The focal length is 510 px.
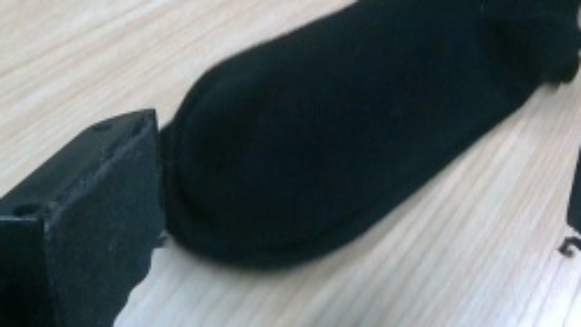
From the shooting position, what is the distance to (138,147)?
88mm

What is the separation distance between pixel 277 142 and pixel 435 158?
59 millimetres

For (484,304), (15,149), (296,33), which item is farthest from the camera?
(296,33)

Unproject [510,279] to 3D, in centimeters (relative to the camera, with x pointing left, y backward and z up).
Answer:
(-7.3, -16.6, -3.8)

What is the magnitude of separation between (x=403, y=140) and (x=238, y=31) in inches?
3.55

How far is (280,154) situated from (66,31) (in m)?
0.115

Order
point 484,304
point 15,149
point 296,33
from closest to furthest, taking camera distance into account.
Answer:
point 484,304 → point 15,149 → point 296,33

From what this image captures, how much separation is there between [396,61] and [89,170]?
14.7 centimetres

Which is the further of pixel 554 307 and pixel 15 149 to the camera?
pixel 15 149

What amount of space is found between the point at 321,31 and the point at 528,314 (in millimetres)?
130

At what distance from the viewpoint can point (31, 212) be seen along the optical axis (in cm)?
6.8

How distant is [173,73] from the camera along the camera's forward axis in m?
0.207

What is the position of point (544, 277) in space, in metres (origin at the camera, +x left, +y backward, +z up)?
(-0.085, -0.166, -0.038)

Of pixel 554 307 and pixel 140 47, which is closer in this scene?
pixel 554 307

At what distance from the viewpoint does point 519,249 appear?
0.171 metres

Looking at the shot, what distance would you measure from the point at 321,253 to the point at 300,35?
0.091m

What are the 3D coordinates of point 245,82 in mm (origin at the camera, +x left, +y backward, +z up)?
(16, -184, 30)

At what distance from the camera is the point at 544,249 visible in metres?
0.171

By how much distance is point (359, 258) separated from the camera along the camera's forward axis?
0.168m

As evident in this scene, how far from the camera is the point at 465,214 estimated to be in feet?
0.582

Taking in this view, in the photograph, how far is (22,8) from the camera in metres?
0.224

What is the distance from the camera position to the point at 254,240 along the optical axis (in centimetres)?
16.5

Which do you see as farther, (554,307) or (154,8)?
(154,8)
